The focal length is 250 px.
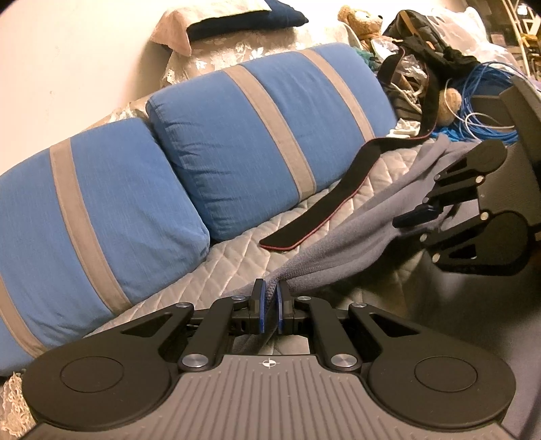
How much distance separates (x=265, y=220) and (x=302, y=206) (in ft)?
0.260

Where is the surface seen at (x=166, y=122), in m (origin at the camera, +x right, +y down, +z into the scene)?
(-0.181, -0.190, 0.398)

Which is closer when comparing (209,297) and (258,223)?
(209,297)

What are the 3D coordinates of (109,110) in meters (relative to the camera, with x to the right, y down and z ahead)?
(-0.482, -0.357, 0.595)

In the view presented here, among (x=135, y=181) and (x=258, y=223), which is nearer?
(x=135, y=181)

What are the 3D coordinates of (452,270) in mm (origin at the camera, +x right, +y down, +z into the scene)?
(135, 31, 146)

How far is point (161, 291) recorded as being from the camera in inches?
14.50

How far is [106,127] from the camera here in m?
0.375

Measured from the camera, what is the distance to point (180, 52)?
1.526 ft

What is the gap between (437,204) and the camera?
0.188 m

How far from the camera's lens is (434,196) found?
189 millimetres

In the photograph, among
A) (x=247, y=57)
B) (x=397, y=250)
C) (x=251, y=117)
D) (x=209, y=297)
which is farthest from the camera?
(x=247, y=57)

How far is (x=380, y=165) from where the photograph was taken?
458 millimetres

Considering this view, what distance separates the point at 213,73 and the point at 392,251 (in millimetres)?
469

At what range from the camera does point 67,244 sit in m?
0.300

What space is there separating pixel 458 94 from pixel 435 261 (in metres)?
0.641

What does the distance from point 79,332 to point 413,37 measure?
1.218 metres

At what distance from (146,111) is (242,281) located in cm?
38.6

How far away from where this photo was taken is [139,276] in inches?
14.12

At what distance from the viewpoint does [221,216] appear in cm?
43.0

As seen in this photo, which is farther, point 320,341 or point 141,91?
point 141,91

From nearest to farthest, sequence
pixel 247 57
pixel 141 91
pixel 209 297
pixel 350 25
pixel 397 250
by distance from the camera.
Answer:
pixel 397 250 → pixel 209 297 → pixel 247 57 → pixel 141 91 → pixel 350 25

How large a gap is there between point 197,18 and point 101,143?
35.7cm
